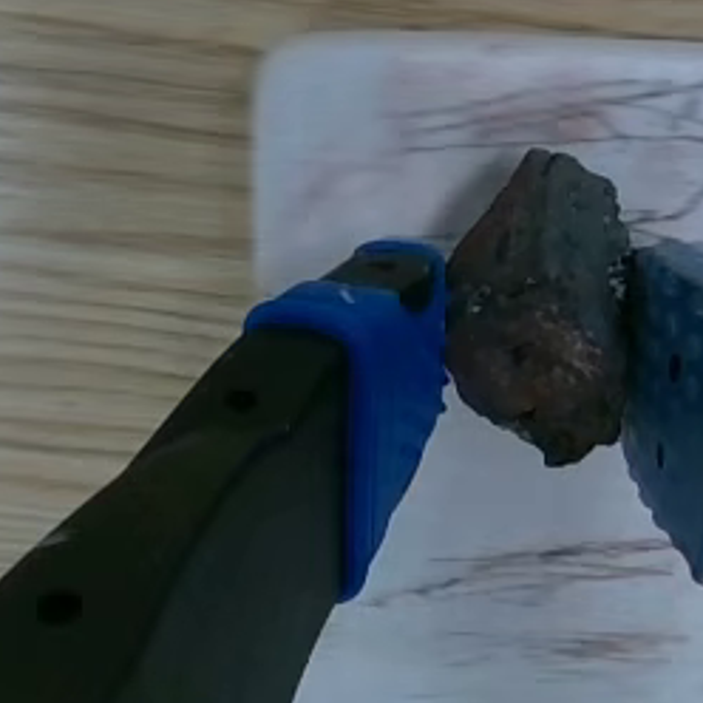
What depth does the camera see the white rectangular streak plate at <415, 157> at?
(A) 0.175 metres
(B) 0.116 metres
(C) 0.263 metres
(B) 0.116 metres
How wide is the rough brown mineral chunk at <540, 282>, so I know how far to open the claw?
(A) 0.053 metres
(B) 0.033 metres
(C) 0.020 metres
(C) 0.020 metres
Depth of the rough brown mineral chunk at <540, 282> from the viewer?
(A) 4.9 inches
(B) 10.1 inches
(A) 4.9 inches
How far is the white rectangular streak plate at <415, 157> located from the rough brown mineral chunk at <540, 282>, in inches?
0.8 inches
